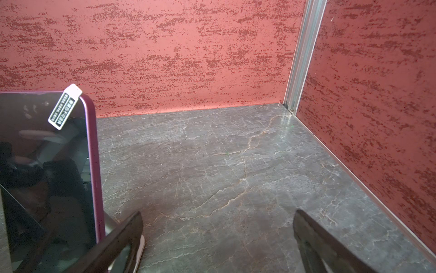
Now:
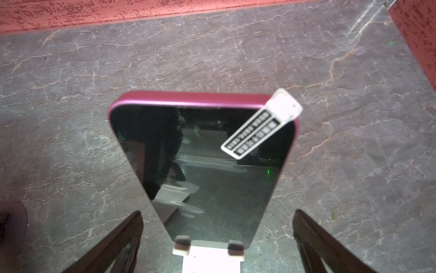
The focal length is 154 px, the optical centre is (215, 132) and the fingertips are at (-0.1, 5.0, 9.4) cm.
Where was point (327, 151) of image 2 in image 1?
[242, 203]
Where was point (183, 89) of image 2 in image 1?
[128, 157]
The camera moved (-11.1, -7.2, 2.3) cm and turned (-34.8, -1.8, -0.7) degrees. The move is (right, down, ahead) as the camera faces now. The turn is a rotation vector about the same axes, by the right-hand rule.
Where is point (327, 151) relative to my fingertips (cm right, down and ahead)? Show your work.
In image 1: (242, 203)
Lens distortion: small
With the camera's turn undone = (242, 203) rotated by (34.8, 1.8, 0.7) degrees = (245, 105)
Disparity in x = 245 − 327 = -82 px
Pixels from centre = 245 − 215 = 30 px
Depth = (focal length × move right − pixels from centre × move ahead) / disparity = (154 × (-11.1) − 30 × 2.3) / (-82) = (-1709.4 − 69) / (-82) = -1778.4 / (-82) = 21.7 cm
Right of the camera ≈ 15.8 cm
Down from the camera ≈ 2.5 cm
Offset = (right, down, depth) − fingertips = (15.8, 2.5, 21.7) − (-0.1, 5.0, 9.4) = (15.9, -2.5, 12.3) cm
Would the fingertips close on that exact spot? no
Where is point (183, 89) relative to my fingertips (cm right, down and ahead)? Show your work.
In image 1: (128, 157)
Lens distortion: small
With the camera's turn undone = (128, 157) rotated by (34.8, 1.8, 0.7) degrees = (127, 58)
Disparity in x = 127 − 183 = -56 px
Pixels from centre = 127 − 215 = -88 px
Depth = (focal length × move right − pixels from centre × move ahead) / disparity = (154 × (-11.1) − (-88) × 2.3) / (-56) = (-1709.4 − (-202.4)) / (-56) = -1507 / (-56) = 26.9 cm
Right of the camera ≈ -5.6 cm
Down from the camera ≈ -7.1 cm
Offset = (right, down, depth) − fingertips = (-5.6, -7.1, 26.9) − (-0.1, 5.0, 9.4) = (-5.5, -12.1, 17.5) cm
Would the fingertips close on that exact spot? no
